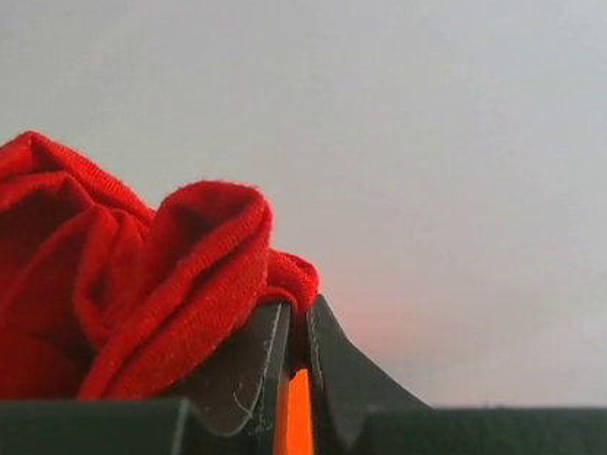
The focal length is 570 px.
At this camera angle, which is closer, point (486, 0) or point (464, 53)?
point (486, 0)

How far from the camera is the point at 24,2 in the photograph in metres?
0.43

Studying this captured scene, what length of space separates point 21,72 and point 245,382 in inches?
18.90

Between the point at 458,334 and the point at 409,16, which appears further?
the point at 458,334

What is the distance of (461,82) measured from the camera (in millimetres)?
557

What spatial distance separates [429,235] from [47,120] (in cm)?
47.1

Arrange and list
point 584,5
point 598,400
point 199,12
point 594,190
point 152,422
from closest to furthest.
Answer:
1. point 152,422
2. point 199,12
3. point 584,5
4. point 594,190
5. point 598,400

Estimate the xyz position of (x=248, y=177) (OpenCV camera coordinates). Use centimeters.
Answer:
(-5.9, -5.4, 61.5)

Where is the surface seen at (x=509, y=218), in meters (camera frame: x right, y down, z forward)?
(0.267, -0.012, 0.740)

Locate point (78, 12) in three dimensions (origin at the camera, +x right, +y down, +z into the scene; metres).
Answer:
(-0.176, -0.168, 0.444)

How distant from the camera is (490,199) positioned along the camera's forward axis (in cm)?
70.4

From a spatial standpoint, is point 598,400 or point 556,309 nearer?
point 598,400

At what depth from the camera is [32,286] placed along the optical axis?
158 millimetres

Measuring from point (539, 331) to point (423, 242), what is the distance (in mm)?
360

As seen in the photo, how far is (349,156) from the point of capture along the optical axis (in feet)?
2.02

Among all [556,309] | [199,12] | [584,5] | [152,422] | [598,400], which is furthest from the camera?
[556,309]

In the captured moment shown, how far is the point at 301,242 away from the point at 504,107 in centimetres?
28.4

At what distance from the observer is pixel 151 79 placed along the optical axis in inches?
19.82

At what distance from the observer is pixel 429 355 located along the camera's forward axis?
40.44 inches

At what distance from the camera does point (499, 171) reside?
66.7cm

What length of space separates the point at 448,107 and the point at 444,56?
6.4 cm

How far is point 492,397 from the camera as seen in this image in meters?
1.00

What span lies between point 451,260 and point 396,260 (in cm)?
8.3
